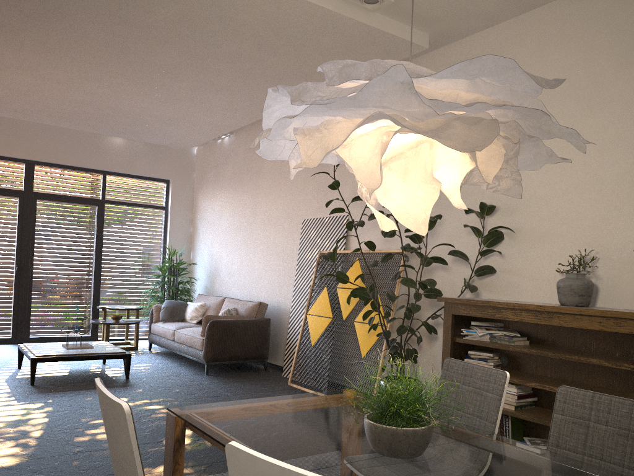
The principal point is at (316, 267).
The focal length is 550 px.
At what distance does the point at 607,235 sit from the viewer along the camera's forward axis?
3894mm

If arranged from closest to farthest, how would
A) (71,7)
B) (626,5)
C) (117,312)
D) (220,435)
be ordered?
(220,435)
(626,5)
(71,7)
(117,312)

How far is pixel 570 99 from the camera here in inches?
164

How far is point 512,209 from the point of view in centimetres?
455

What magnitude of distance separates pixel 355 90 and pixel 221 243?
7.82m

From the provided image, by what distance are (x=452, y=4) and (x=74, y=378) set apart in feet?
17.9

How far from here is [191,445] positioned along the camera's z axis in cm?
406

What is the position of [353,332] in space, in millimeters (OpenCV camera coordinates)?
(408, 724, 6174)

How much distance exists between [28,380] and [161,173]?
4826 millimetres

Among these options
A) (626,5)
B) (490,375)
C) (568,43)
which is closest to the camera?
(490,375)

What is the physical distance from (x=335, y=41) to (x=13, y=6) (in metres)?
2.72

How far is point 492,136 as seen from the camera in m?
1.44

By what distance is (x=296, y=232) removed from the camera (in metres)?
7.23

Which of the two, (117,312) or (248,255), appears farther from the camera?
(117,312)

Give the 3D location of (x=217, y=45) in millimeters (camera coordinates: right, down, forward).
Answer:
(-944, -2100, 5175)

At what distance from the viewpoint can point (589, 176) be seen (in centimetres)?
402

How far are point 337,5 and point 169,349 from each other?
525cm

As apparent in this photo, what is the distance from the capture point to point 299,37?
16.1ft

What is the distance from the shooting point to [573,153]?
4.14 m

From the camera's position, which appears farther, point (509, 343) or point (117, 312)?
point (117, 312)

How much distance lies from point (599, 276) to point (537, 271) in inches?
19.4

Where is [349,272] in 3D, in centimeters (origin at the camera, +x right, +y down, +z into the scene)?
(36, 5, 609)

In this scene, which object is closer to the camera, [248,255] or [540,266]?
[540,266]
